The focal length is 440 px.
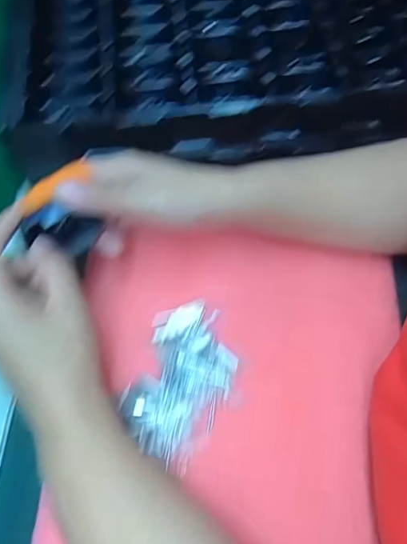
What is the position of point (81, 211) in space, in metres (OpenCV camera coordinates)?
(-0.083, -0.044, 0.320)

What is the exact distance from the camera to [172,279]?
0.38m

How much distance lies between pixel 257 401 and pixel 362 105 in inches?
10.82

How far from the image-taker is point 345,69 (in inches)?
15.44

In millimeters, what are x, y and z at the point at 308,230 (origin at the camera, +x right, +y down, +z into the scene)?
(89, -36, 362)

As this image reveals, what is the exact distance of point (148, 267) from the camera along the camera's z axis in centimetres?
37.9

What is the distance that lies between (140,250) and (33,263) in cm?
8.7

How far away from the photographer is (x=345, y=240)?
362mm

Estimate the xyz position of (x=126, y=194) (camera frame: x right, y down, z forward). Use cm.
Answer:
(-5.3, -5.8, 32.5)

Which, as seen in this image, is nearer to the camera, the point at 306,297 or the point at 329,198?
the point at 329,198

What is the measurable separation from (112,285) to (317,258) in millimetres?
175

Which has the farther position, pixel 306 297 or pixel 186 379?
pixel 306 297

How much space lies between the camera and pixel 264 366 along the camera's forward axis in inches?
15.29

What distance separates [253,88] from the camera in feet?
1.27

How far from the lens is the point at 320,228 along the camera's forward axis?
1.177ft

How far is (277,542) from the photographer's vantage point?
32.5cm

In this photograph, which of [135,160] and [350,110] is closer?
[135,160]

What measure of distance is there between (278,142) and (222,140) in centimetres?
5.1

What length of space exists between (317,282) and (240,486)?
0.563 feet

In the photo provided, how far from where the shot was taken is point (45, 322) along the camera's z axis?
30.3 cm

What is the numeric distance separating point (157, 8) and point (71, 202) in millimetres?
284
